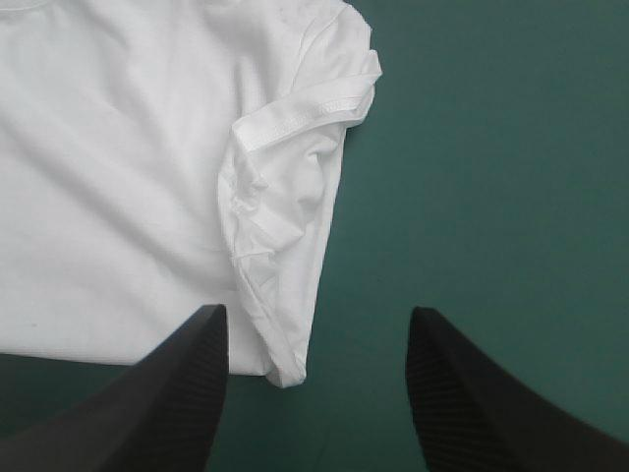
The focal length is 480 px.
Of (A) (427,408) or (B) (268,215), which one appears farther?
(B) (268,215)

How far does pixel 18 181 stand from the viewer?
32.2 cm

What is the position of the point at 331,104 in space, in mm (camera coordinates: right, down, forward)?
(12, -73, 326)

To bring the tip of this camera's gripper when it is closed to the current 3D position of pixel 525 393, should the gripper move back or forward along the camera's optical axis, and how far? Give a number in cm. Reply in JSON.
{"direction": "back", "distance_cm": 4.0}

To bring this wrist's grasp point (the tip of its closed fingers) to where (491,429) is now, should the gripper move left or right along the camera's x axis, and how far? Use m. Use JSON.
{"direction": "right", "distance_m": 0.025}

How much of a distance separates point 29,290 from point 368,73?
0.27 m

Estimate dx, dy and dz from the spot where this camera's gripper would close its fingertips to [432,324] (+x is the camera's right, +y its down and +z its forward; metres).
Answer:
(0.025, -0.008, -0.015)

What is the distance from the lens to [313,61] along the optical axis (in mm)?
334

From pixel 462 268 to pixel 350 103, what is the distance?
5.46 inches

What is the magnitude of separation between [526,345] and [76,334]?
0.30 m

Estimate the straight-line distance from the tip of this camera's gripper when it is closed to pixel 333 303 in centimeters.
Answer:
21.1

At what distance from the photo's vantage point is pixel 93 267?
319mm

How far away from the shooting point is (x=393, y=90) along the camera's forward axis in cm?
35.4

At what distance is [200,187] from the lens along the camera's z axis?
1.089ft

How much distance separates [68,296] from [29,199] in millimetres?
69

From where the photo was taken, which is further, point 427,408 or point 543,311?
point 543,311

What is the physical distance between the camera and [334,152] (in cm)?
33.6

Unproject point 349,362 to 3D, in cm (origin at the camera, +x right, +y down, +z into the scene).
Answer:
(2.4, 10.0, 32.7)

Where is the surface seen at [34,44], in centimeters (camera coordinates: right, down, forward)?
(-18.3, -11.1, 32.2)

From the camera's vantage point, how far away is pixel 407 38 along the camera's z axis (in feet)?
1.18

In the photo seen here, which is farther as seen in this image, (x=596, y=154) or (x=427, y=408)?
(x=596, y=154)

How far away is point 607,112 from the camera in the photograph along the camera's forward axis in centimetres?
36.4

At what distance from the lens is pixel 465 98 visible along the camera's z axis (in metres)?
0.36

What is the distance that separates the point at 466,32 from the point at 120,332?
32.2 cm

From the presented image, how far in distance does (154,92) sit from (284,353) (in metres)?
0.20
